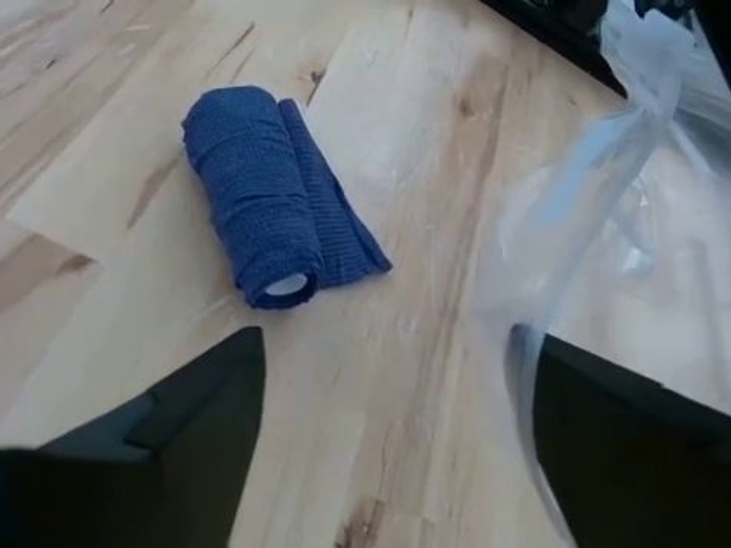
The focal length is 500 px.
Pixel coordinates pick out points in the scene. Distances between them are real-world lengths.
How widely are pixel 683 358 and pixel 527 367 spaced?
315 millimetres

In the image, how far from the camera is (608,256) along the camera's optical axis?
1.191 ft

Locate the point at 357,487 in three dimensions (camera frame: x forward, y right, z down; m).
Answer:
(0.210, -0.004, 0.091)

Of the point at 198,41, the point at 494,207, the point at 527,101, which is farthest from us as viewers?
the point at 527,101

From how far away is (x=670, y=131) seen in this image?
0.501m

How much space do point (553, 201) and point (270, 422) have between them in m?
0.263

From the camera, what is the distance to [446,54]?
38.8cm

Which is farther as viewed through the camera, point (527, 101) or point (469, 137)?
point (527, 101)

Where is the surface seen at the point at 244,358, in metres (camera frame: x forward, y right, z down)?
(0.086, -0.021, 0.015)

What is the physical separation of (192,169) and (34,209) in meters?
0.072

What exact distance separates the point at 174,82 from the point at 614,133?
0.377 metres

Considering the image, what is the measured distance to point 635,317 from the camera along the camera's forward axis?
0.345 meters

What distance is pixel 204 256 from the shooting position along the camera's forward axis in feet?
0.738

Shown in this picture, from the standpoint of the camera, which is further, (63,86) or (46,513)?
(63,86)

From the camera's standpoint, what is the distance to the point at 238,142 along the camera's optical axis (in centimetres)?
21.6

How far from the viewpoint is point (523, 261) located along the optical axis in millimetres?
321

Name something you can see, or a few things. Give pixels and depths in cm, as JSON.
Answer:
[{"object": "desk", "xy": [38, 181], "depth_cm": 20.5}]

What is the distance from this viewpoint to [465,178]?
0.331m
